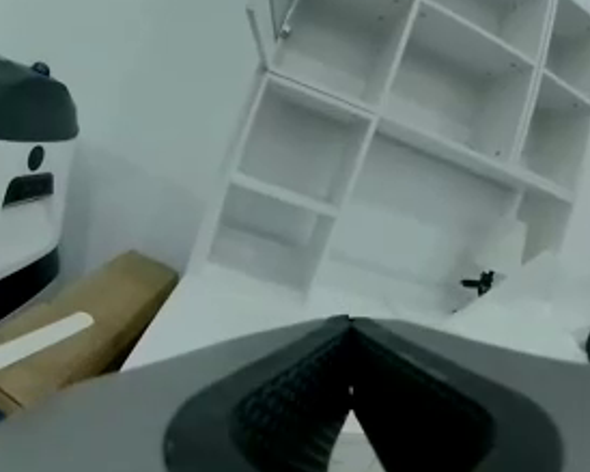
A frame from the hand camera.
Input: Guess how far point (x=106, y=48) is from the lens. Answer in inches. Answer in JSON.
Output: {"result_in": 35.9}
Input: What is the true 3D distance from point (x=233, y=22) to point (x=125, y=147)? Answer in inches. Answer in JSON.
Output: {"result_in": 21.1}
Input: From where the camera sits, does point (x=102, y=279) lie nearer than point (x=125, y=147)? Answer in JSON.
Output: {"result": true}
